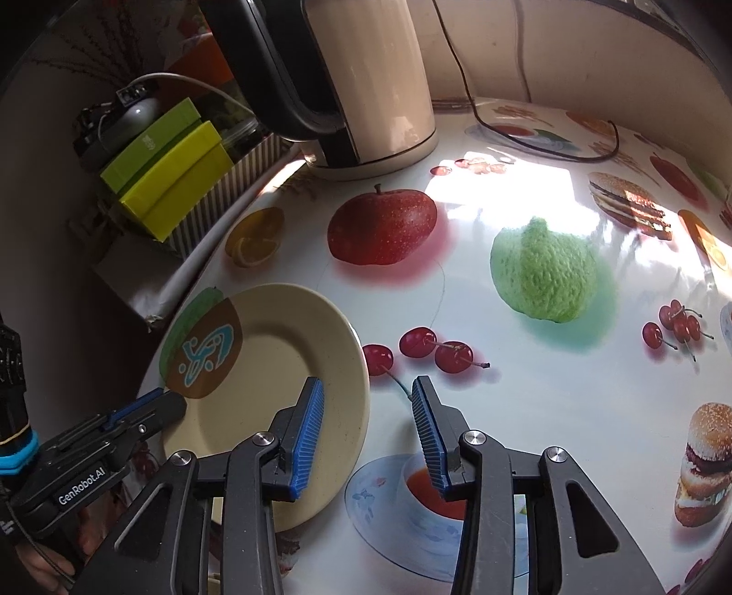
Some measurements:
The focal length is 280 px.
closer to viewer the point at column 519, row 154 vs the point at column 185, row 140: The point at column 519, row 154
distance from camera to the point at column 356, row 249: 19.0 centimetres
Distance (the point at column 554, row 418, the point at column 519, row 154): 22.7 centimetres
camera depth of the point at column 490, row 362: 12.9 centimetres
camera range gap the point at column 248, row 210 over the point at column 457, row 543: 17.6 centimetres
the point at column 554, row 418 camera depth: 10.5 centimetres
